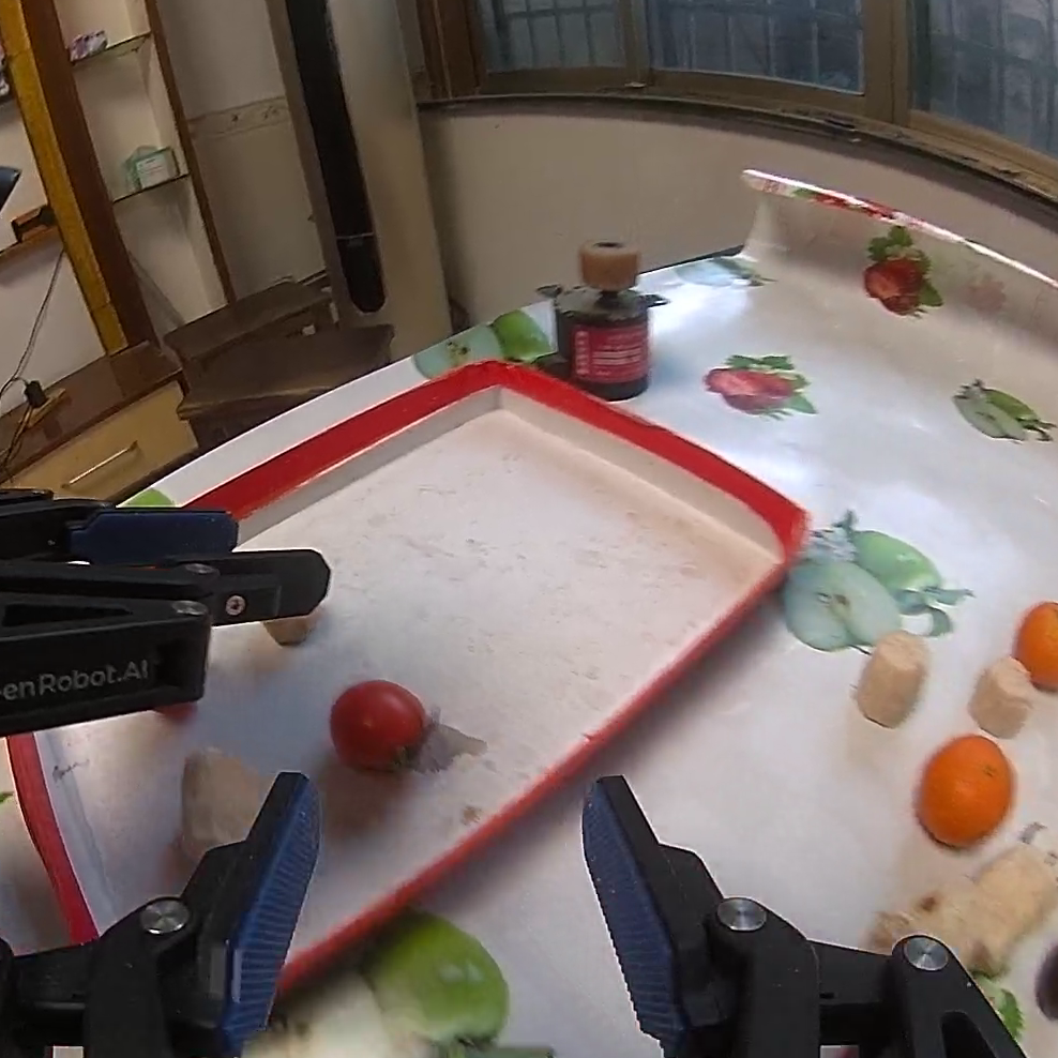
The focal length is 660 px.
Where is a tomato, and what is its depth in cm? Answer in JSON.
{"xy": [378, 722], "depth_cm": 20.1}
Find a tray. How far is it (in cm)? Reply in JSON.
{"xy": [533, 557], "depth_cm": 27.7}
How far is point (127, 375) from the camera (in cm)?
164.0
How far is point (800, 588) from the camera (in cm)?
24.8
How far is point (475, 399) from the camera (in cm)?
35.8
